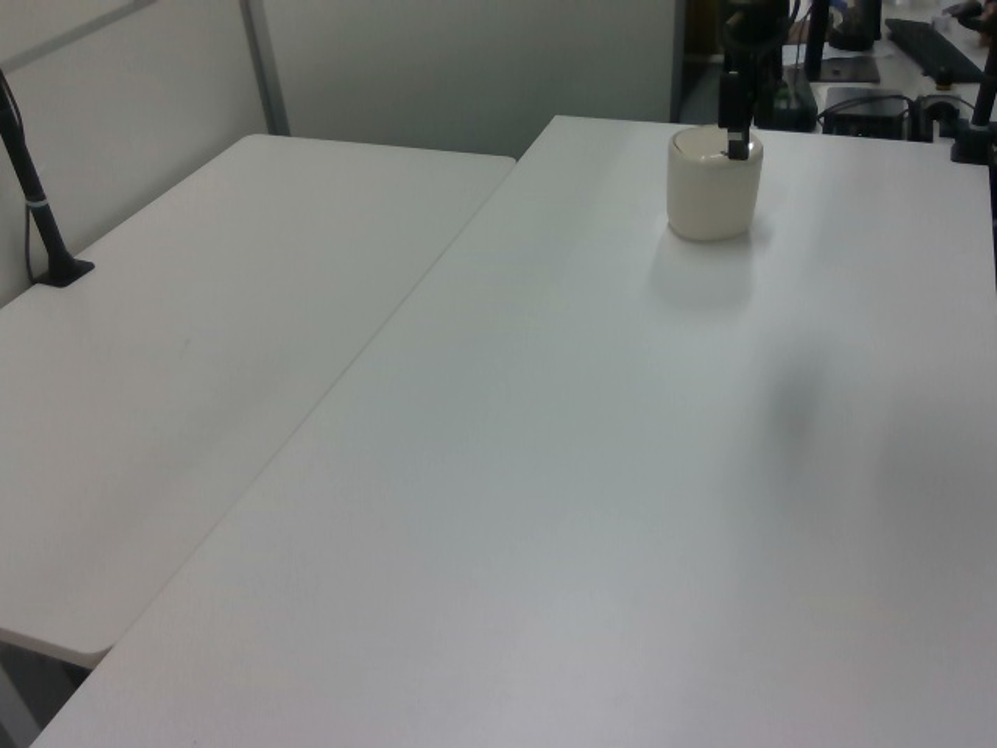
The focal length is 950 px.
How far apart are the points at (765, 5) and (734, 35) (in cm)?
4.0
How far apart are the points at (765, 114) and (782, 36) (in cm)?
12.8
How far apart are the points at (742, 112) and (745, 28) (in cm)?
8.4
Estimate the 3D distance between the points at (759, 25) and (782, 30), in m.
0.030
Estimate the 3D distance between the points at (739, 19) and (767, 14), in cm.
2.8
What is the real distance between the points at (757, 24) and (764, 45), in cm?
2.4
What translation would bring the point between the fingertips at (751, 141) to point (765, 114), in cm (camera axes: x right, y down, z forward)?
2.1, -3.6, 1.9
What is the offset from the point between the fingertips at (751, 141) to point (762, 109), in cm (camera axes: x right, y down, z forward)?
1.7, -4.1, 1.8
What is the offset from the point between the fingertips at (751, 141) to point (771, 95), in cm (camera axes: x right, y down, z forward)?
2.4, -5.3, 0.4
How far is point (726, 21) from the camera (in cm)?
98.6
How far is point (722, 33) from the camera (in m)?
1.000
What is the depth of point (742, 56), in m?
0.995
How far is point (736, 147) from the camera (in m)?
1.038
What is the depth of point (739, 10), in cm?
97.2
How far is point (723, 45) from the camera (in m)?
1.005
